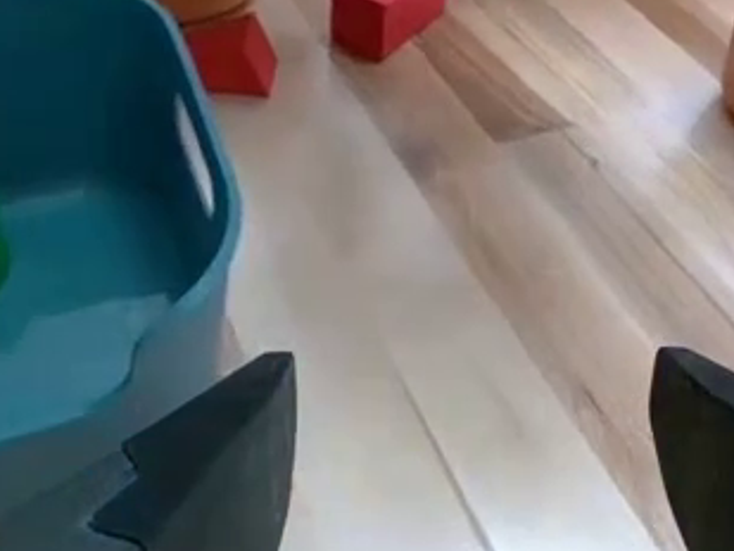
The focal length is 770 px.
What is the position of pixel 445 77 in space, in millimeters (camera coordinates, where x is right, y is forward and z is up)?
(38, 364, 94)

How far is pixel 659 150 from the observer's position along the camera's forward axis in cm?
33.6

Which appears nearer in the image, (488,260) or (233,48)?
(488,260)

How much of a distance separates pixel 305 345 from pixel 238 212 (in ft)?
0.282

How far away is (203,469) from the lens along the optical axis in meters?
0.073

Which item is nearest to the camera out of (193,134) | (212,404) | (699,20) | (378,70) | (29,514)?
(29,514)

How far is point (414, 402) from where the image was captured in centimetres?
24.6

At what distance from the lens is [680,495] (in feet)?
0.314

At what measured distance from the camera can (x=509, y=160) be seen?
32.7cm

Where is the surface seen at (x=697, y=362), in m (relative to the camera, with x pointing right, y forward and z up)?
(0.042, 0.098, -0.011)

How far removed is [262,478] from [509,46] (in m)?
0.336

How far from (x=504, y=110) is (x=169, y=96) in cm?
16.6

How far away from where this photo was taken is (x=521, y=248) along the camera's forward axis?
0.293 m

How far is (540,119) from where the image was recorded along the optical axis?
0.345 metres

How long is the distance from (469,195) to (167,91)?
12.7 centimetres

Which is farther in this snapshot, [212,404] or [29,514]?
[212,404]

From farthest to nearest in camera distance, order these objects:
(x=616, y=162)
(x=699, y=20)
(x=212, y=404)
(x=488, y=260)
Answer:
(x=699, y=20)
(x=616, y=162)
(x=488, y=260)
(x=212, y=404)

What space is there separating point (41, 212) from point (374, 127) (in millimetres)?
139

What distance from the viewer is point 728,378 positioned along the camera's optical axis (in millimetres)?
92

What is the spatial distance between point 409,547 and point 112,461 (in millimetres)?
156

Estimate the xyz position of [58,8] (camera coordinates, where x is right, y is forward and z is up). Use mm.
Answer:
(-98, 247, 85)

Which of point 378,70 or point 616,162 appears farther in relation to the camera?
point 378,70

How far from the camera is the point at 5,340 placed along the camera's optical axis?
0.250 m
